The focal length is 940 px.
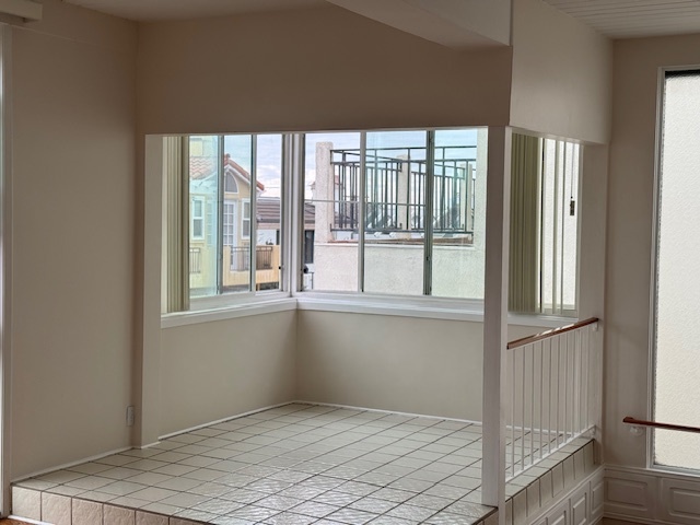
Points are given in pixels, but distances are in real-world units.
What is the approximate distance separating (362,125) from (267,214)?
2167 millimetres

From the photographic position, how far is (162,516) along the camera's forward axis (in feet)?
13.6

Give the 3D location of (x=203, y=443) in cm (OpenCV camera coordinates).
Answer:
(-85, 105, 544)

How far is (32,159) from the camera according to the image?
4586 millimetres

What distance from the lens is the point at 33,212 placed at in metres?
4.59

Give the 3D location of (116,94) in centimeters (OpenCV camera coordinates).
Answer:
(-127, -92, 511)

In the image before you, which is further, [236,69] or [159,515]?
[236,69]

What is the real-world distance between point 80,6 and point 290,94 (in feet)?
3.82

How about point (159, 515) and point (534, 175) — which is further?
point (534, 175)

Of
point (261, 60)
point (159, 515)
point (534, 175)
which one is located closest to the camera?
point (159, 515)

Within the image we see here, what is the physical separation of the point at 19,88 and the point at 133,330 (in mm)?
1480

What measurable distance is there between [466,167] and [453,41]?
85.9 inches

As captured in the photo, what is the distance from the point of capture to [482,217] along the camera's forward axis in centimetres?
614

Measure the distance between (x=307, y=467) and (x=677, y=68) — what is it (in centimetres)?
304

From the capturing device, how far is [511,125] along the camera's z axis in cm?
426

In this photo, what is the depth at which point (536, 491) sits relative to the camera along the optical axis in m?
4.75

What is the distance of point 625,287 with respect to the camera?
5.51m

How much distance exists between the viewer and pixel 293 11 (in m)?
4.83

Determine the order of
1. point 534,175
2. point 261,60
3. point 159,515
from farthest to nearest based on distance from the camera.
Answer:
point 534,175 → point 261,60 → point 159,515

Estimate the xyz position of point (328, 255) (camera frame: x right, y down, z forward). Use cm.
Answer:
(-15, -5, 678)

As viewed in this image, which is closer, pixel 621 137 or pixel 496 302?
pixel 496 302

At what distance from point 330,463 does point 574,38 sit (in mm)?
2602

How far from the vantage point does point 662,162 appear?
17.7 ft
